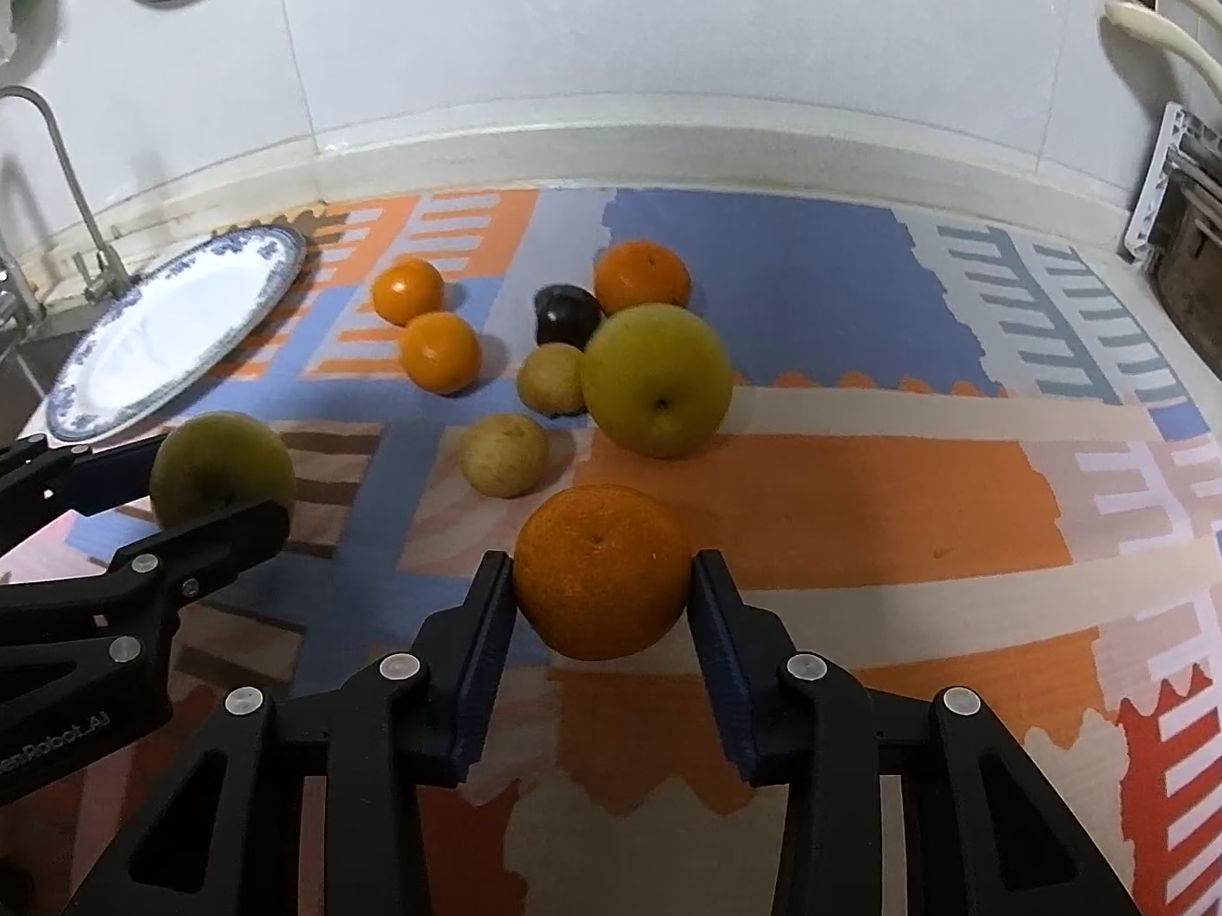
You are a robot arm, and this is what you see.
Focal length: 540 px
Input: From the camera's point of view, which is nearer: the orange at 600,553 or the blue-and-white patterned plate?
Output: orange
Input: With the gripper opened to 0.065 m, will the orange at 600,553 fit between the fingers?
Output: yep
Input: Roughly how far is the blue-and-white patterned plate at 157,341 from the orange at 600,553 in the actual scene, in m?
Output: 0.335
